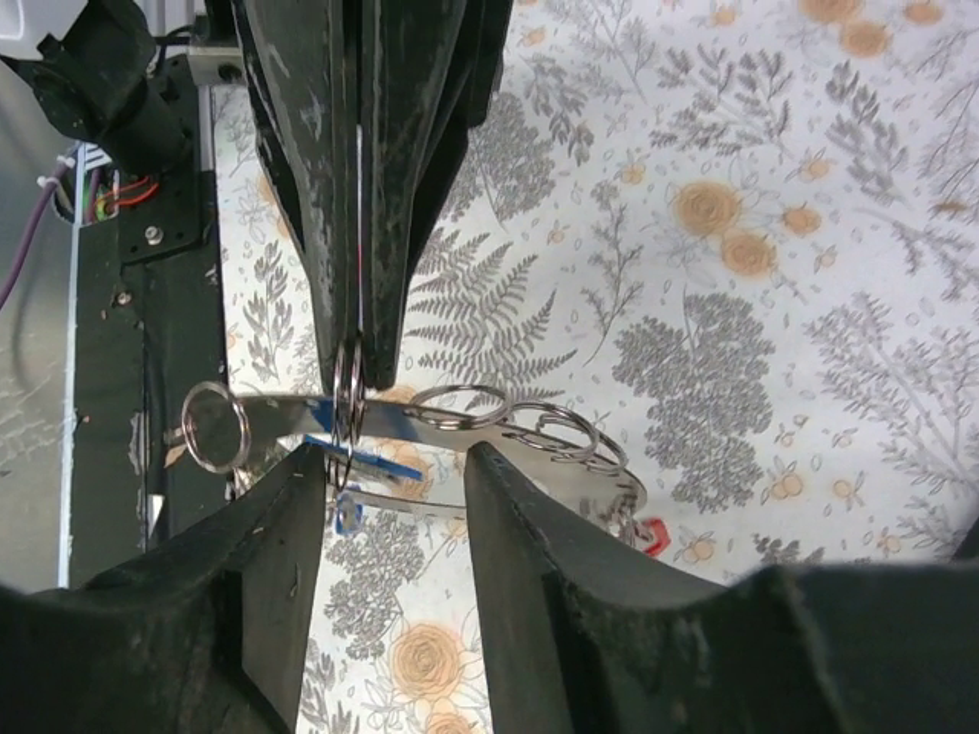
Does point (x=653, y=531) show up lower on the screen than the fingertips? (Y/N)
Y.
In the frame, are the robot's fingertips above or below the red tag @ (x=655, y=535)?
In the frame, the robot's fingertips are above the red tag @ (x=655, y=535).
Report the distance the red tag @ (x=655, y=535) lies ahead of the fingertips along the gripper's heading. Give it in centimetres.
Close to 8.4 centimeters.
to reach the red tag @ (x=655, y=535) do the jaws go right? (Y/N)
Y
